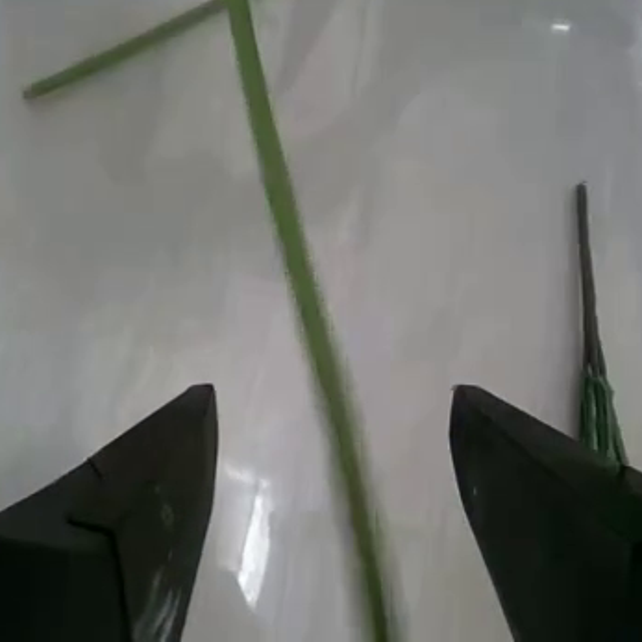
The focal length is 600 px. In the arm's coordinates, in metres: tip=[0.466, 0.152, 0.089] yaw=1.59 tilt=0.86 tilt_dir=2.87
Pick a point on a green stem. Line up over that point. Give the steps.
Green stem: at (274, 167)
Where the gripper would land: (227, 489)
Gap right in the image ≈ 0.013 m
Gap up in the image ≈ 0.123 m
Image right, in the arm's axes = (cos(yaw), sin(yaw)) = (cos(1.59), sin(1.59)) = (-0.019, 1.000)
Image up, in the arm's axes = (-sin(yaw), cos(yaw)) = (-1.000, -0.019)
Move = gap right × image right + gap up × image up = 0.013 × (-0.019, 1.000) + 0.123 × (-1.000, -0.019) = (-0.123, 0.011) m
Target = tip + move = (0.466, 0.152) + (-0.123, 0.011) = (0.343, 0.163) m
Distance to move = √((-0.123)² + 0.011²) = 0.123 m
Lined up to begin with (within 0.02 m)? 0.123 ≥ 0.02, so no
